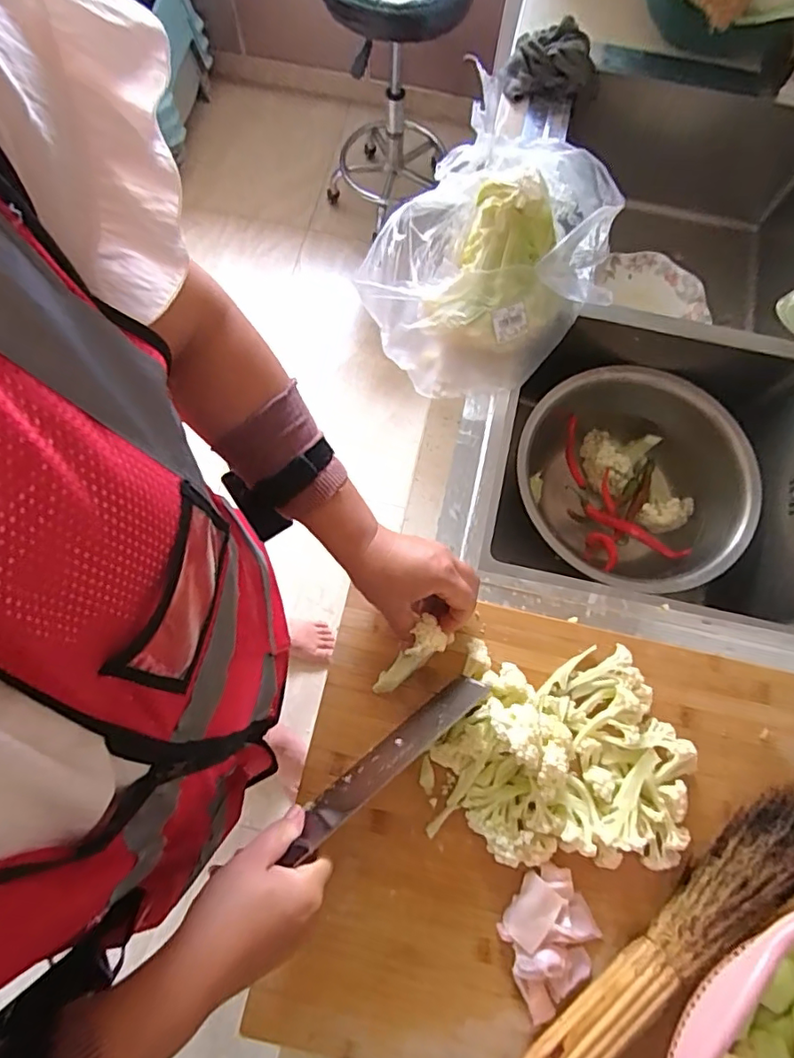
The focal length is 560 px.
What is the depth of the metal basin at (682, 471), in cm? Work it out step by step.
Opposite edges: (515, 479), (761, 479)
Actual size: about 32.2 cm
Size in the image = 761 - 515 = 246 px
Depth = focal length * actual size / size in the image = 560 * 32.2 / 246 = 73.3 cm
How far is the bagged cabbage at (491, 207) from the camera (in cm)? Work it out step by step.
Opposite edges: (566, 141), (422, 396)
Actual size: about 31.2 cm
Size in the image = sqrt((566 - 422)^2 + (396 - 141)^2) = 293 px
Depth = focal length * actual size / size in the image = 560 * 31.2 / 293 = 59.6 cm
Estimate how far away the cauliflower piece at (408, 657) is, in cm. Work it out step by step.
Opposite edges: (433, 616), (376, 694)
Actual size: about 8.7 cm
Size in the image = sqrt((433 - 376)^2 + (694 - 616)^2) = 97 px
Depth = focal length * actual size / size in the image = 560 * 8.7 / 97 = 50.2 cm
